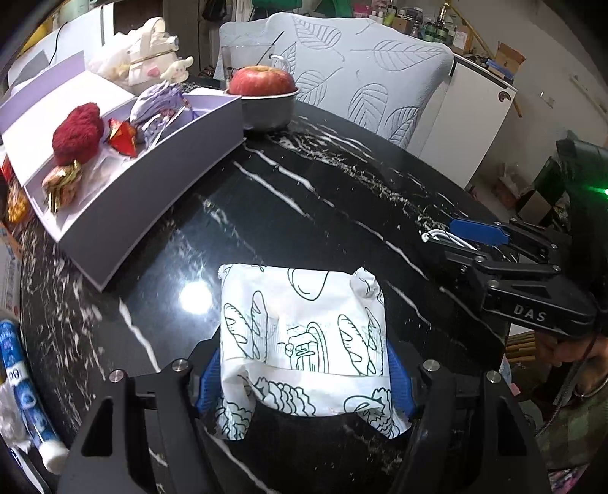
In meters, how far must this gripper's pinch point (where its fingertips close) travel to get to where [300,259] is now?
0.045

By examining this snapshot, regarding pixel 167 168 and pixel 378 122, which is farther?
pixel 378 122

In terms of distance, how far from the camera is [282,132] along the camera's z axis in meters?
0.264

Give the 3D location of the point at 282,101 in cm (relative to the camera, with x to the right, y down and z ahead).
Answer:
(-2.2, -17.3, 21.8)

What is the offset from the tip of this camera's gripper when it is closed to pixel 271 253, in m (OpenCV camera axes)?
(-0.021, -0.037, 0.030)

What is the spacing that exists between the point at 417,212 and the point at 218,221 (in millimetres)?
180

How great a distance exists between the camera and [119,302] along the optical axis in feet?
0.409

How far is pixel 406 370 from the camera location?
0.074m

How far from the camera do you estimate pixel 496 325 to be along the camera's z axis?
14.2 cm

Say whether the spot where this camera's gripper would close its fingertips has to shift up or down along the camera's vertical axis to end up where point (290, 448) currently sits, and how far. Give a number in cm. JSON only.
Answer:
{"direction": "down", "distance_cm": 6.6}

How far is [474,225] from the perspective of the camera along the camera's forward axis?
164mm

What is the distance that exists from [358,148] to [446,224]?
139 mm

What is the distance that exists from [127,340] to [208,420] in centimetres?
9.0

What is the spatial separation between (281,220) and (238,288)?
0.325ft

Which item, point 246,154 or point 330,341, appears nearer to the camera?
point 330,341

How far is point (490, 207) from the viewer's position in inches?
59.94

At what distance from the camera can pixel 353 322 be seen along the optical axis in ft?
0.302

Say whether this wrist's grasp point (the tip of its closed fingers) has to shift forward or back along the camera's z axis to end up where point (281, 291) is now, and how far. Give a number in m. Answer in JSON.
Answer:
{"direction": "back", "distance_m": 0.036}

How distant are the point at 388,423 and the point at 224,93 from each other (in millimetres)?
331

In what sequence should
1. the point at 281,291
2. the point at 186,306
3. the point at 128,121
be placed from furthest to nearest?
the point at 128,121, the point at 186,306, the point at 281,291

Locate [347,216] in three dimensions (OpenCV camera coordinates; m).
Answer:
(0.037, -0.034, 0.189)

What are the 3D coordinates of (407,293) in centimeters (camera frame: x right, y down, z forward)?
(7.4, 2.6, 15.3)

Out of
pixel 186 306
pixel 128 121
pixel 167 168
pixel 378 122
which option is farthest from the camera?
pixel 378 122

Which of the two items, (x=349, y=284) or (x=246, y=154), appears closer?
(x=349, y=284)

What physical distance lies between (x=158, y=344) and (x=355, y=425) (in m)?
0.124

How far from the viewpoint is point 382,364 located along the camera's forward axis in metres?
0.084

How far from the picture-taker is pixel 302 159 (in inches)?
9.12
